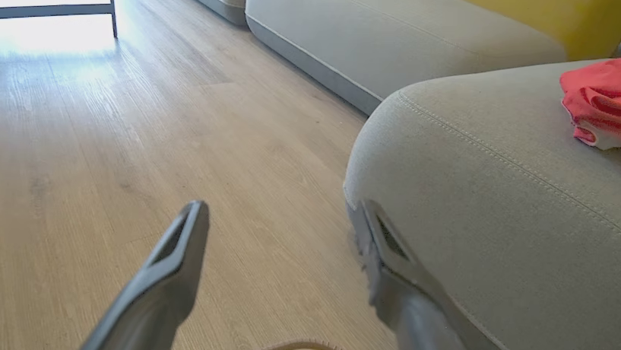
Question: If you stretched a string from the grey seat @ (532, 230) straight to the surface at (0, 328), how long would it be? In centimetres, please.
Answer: 73.4cm

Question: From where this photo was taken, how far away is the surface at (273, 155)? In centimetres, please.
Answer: 97.2cm

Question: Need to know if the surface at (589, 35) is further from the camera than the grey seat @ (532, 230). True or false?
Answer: true

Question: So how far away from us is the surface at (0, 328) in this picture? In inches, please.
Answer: 20.2in

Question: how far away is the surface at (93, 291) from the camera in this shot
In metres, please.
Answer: 0.585m

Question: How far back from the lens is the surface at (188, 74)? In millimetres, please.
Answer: 1255mm

